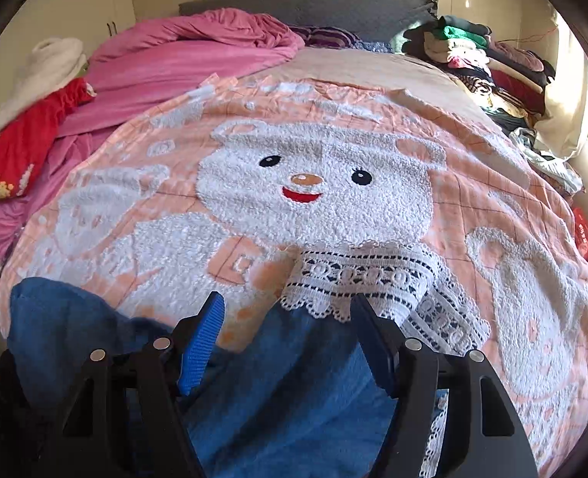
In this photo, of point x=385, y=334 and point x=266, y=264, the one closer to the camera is point x=385, y=334.
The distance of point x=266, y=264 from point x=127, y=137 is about 19.5 inches.
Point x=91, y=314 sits 5.8 inches from the camera.
